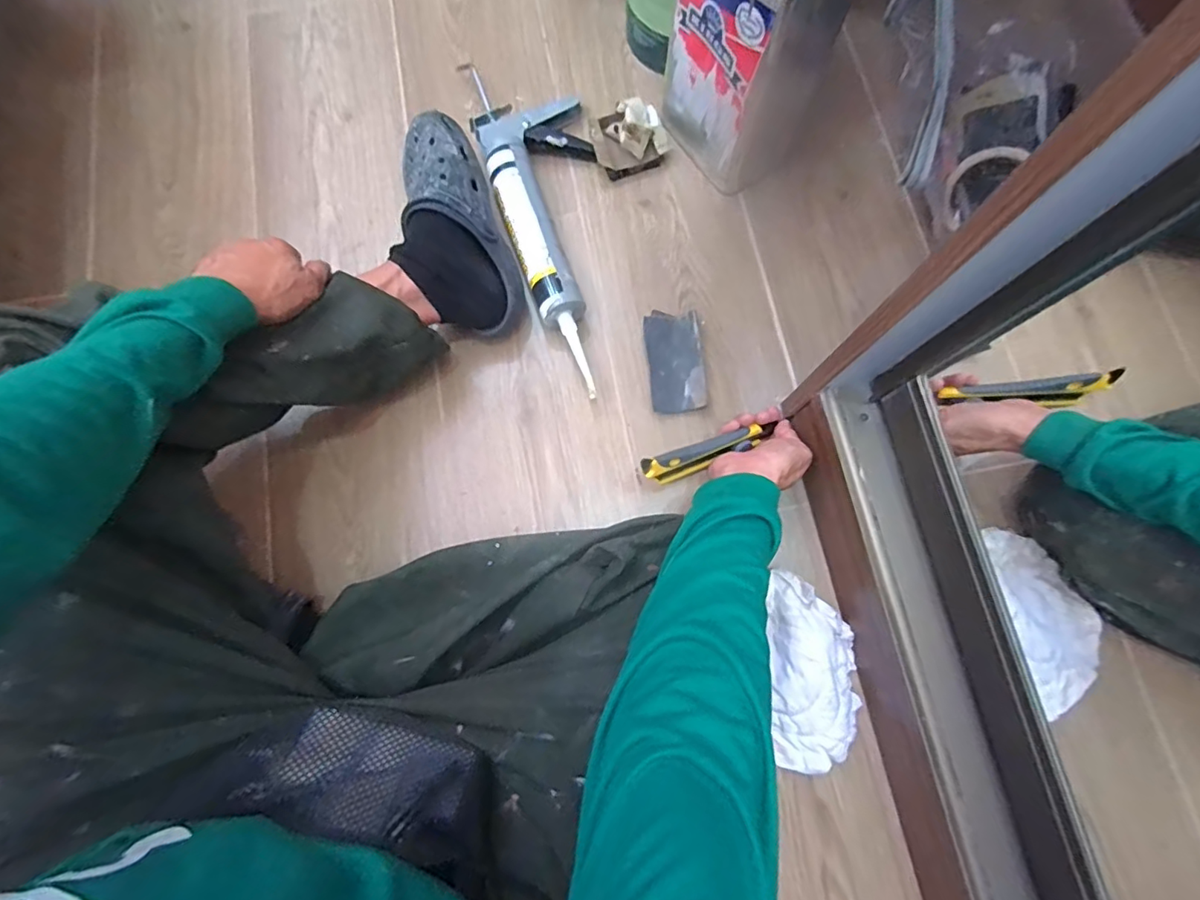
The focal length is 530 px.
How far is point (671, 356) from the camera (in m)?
0.606
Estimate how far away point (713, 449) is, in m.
0.516
